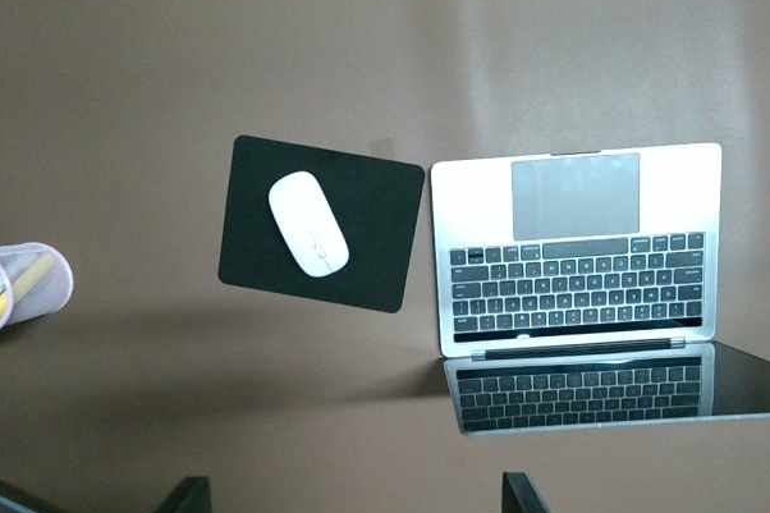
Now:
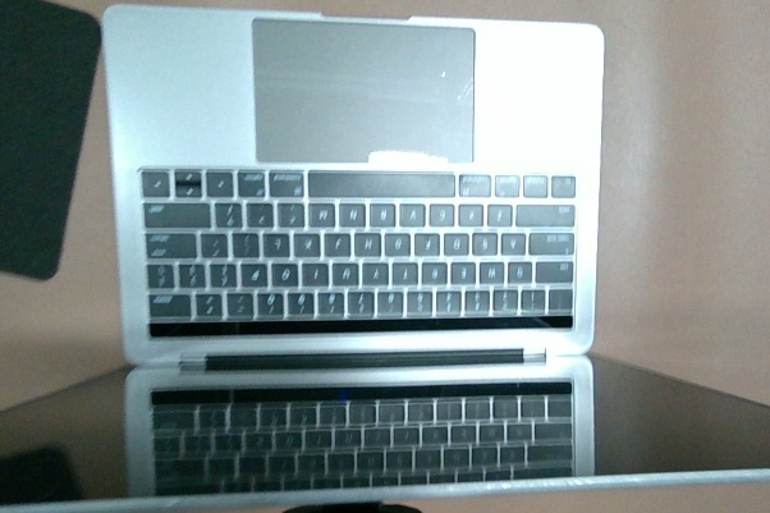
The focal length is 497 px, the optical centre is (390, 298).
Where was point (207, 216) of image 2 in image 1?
[486, 273]
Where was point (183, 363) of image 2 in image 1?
[473, 355]
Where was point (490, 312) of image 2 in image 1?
[650, 318]
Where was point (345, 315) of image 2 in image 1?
[564, 324]
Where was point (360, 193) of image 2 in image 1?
[572, 254]
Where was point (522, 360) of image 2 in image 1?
[669, 345]
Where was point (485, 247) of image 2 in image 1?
[646, 280]
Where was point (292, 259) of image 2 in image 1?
[534, 294]
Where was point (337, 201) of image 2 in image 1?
[559, 259]
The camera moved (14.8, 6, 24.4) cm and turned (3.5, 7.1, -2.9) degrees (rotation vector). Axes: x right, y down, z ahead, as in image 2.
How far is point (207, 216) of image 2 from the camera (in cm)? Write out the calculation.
In image 1: (486, 273)
Lens distortion: small
With the camera's turn undone = (486, 273) rotated by (-3.5, -7.1, 2.9) degrees = (424, 307)
Disparity in x = 424 - 207 = 217 px
Pixels from centre = 424 - 390 = 34 px
Depth = (focal length × move right - pixels from centre × move ahead) / disparity = (497 × 14.8 - 34 × 24.4) / 217 = (7355.6 - 829.6) / 217 = 6526 / 217 = 30.1 cm
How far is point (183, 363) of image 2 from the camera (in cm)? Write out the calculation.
In image 1: (473, 355)
Lens distortion: small
With the camera's turn undone = (473, 355) rotated by (-3.5, -7.1, 2.9) degrees = (407, 388)
Disparity in x = 407 - 183 = 224 px
Pixels from centre = 407 - 390 = 17 px
Depth = (focal length × move right - pixels from centre × move ahead) / disparity = (497 × 14.8 - 17 × 24.4) / 224 = (7355.6 - 414.8) / 224 = 6940.8 / 224 = 31.0 cm
